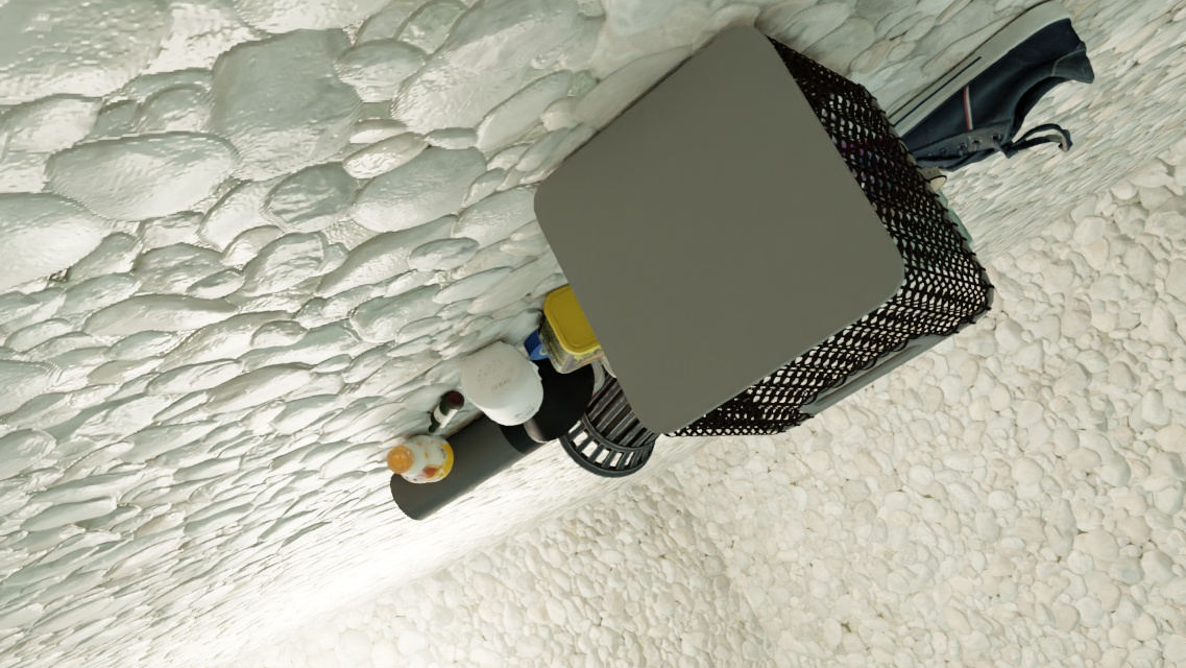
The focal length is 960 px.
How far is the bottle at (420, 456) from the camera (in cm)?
125.2
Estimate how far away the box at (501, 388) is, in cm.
111.1
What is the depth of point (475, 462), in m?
1.323
